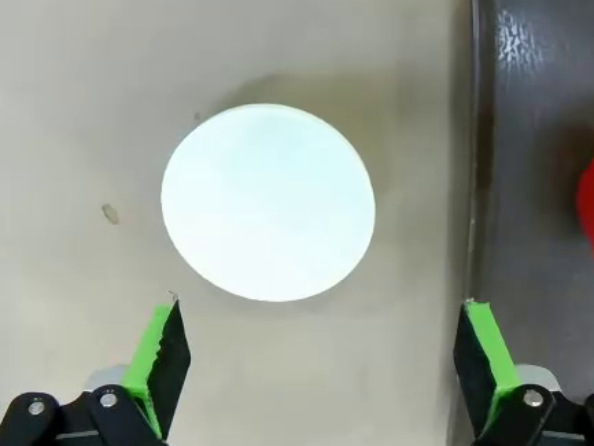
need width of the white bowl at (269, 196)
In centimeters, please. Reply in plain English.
The white bowl at (269, 196) is approximately 11 cm in width.
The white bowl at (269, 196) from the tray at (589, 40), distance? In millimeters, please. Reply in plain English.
As the crow flies, the white bowl at (269, 196) to the tray at (589, 40) is 200 mm.
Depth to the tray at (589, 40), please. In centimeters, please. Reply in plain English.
The distance between the lens and the tray at (589, 40) is 24 cm.
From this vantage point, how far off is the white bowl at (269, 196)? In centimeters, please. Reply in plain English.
In this image, the depth of the white bowl at (269, 196) is roughly 25 cm.
